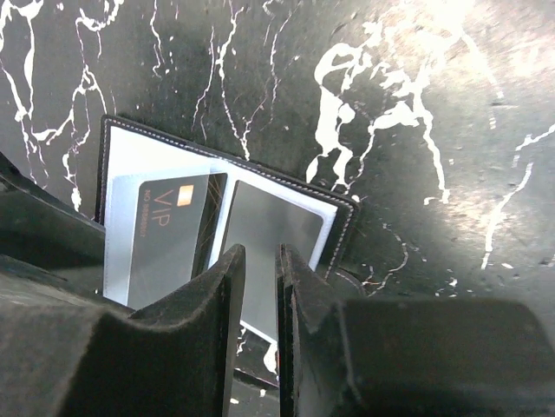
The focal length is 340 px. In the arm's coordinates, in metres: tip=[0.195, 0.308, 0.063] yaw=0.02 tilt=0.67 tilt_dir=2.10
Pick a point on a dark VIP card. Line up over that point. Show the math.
Dark VIP card: at (170, 221)
Where the gripper would land: (288, 221)
Offset right in the image ≈ -0.049 m
Offset up in the image ≈ 0.006 m
Image right, in the arm's axes = (cos(yaw), sin(yaw)) = (cos(0.02), sin(0.02)) = (1.000, 0.020)
Image up, in the arm's axes = (-sin(yaw), cos(yaw)) = (-0.020, 1.000)
Move = offset right × image right + offset up × image up = -0.049 × (1.000, 0.020) + 0.006 × (-0.020, 1.000) = (-0.049, 0.005) m
Target = tip + move = (0.195, 0.308) + (-0.049, 0.005) = (0.146, 0.313) m
Length of the move = √((-0.049)² + 0.005²) = 0.049 m
Lined up before the move (within 0.02 m)? 0.049 ≥ 0.02, so no
